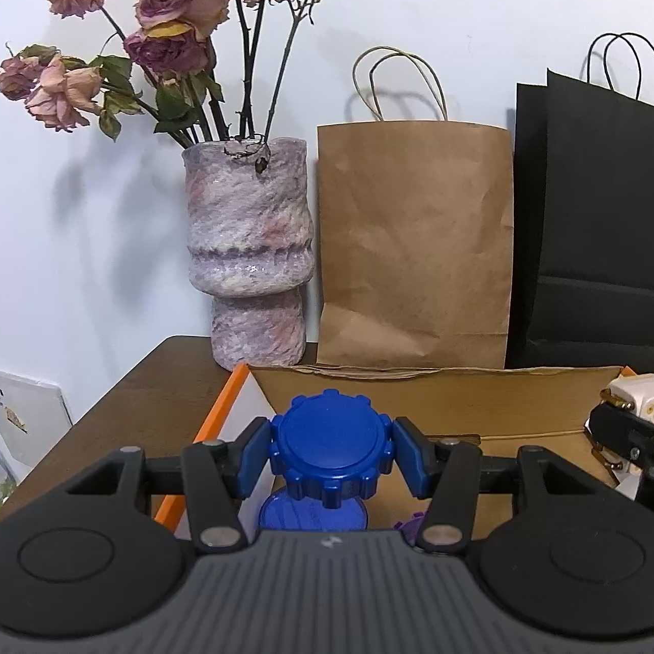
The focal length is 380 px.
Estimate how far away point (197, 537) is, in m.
0.058
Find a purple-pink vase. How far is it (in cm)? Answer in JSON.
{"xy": [248, 219], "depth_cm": 31.7}
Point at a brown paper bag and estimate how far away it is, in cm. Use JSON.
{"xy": [415, 200], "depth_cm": 34.9}
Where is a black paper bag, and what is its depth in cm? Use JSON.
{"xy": [618, 184], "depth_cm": 26.4}
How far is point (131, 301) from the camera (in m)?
0.516
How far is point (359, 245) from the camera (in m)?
0.382
